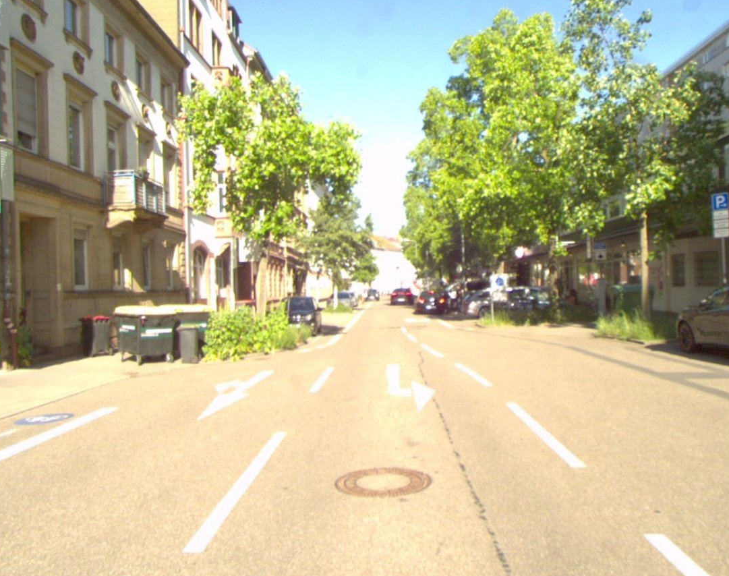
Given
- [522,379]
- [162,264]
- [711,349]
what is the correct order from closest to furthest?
[522,379] < [711,349] < [162,264]

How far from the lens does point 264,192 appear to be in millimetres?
18562

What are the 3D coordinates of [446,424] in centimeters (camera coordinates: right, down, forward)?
(101, 167, 744)

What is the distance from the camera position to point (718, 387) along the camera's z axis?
9.72m

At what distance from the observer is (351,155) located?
1606 centimetres

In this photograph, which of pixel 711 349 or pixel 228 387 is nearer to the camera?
pixel 228 387

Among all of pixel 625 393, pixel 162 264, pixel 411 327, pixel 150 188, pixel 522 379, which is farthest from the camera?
pixel 411 327

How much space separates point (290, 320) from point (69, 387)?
10429 mm

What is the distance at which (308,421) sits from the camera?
797cm

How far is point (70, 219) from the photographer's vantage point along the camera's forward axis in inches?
636

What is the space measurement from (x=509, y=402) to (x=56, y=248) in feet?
39.1

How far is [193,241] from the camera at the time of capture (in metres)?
26.2

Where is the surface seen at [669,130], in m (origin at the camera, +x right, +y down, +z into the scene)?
(9.32, -4.77, 18.46)

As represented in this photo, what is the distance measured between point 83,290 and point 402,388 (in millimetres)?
10952

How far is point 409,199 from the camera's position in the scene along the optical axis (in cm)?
6441

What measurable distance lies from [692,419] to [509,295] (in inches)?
697

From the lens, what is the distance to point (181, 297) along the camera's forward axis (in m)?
24.4

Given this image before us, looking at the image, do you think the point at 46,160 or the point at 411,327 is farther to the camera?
the point at 411,327

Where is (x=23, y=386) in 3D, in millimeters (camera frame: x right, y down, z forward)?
(-6522, 1896, 11979)

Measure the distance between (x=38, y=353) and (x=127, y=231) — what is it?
18.8 feet

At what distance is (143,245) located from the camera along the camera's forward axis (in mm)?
20850

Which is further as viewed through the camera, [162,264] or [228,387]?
[162,264]

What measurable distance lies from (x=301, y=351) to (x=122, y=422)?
9.43 meters
